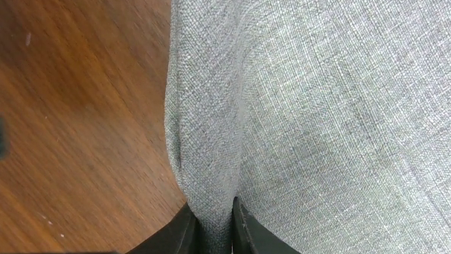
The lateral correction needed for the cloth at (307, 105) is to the right.
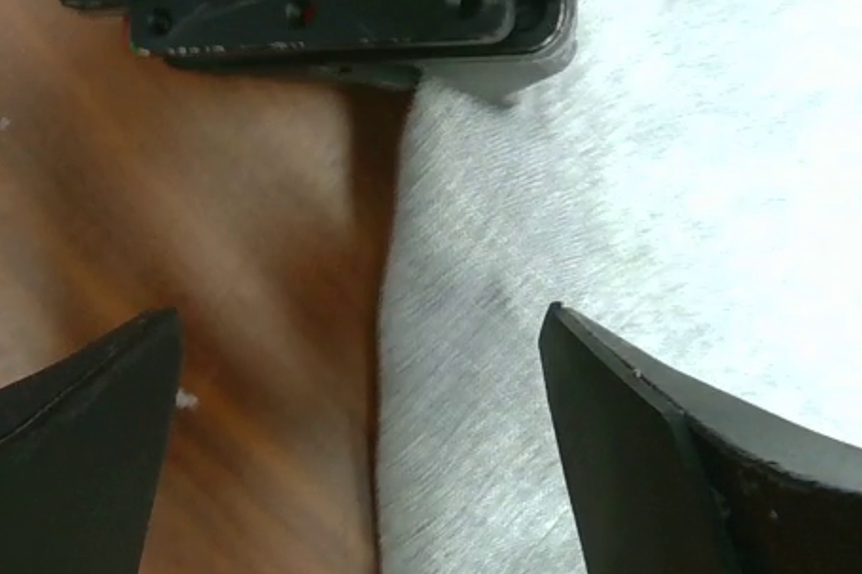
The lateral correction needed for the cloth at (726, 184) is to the right.
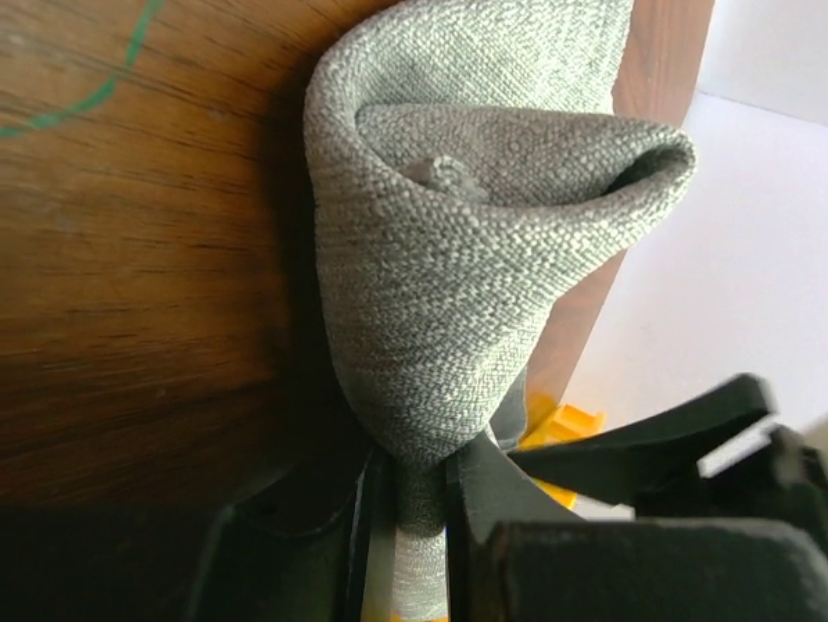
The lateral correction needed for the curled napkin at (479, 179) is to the right.
